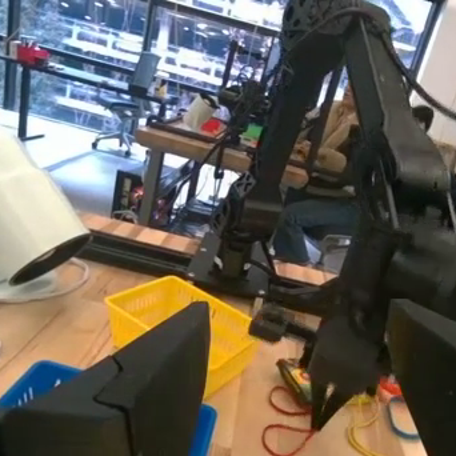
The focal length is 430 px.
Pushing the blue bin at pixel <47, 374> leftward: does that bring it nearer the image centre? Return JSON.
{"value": "no"}

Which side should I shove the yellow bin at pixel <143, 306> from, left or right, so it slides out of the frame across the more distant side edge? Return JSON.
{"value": "left"}

